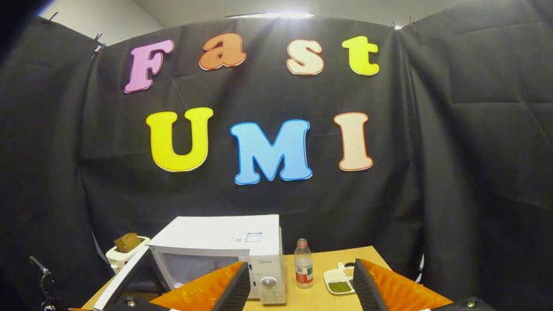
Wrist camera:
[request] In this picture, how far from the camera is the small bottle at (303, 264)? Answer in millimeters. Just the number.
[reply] 594
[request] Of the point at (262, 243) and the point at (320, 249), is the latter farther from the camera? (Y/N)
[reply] Y.
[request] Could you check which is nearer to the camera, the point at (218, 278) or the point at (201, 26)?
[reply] point at (218, 278)
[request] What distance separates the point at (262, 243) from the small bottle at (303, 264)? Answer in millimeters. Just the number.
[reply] 165
